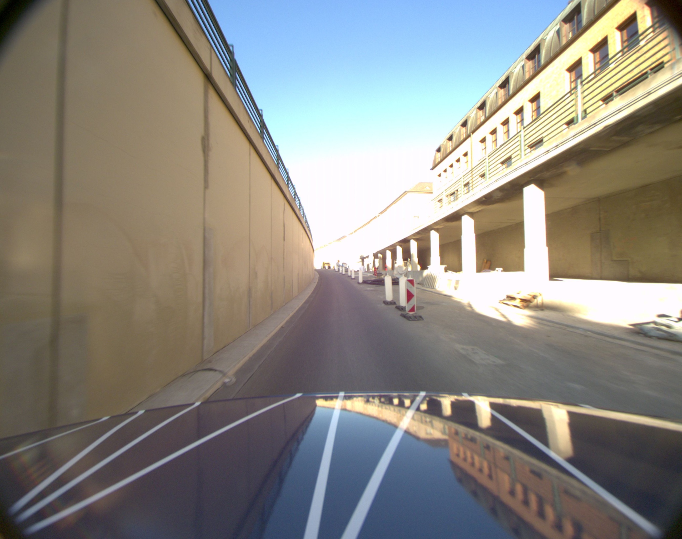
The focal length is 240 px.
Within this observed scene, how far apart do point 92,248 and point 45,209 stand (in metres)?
0.43

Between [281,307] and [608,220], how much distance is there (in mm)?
14006

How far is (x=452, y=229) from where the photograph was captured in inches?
665

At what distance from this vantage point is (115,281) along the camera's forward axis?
7.91 feet

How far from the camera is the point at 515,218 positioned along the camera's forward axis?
44.9 feet

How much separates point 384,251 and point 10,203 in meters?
30.1

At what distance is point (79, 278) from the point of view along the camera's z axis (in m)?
2.09

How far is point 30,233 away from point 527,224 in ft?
36.2

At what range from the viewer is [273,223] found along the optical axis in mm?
8228

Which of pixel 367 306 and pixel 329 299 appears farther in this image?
pixel 329 299

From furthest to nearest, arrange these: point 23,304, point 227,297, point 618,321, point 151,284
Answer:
point 618,321 → point 227,297 → point 151,284 → point 23,304

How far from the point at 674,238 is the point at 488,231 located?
391 inches

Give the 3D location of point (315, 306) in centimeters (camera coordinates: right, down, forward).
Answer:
(-121, 157, 1088)

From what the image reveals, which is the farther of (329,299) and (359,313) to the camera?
(329,299)

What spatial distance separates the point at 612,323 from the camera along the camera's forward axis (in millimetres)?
5804

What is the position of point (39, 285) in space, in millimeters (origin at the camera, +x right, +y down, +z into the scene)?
(-2292, 103, 1811)

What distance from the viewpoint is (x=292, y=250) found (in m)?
11.9

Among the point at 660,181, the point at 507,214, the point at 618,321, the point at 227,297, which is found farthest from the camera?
the point at 507,214

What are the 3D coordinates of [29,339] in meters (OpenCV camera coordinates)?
(-2.28, 0.49, 1.74)

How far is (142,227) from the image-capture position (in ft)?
9.00

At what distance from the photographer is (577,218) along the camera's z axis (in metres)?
11.4

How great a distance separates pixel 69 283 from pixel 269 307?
19.0ft
